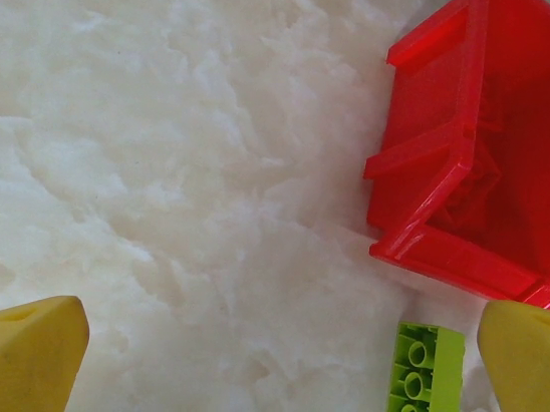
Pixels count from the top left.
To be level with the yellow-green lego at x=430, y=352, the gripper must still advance 78 millimetres.
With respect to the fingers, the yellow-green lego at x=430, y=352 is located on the right.
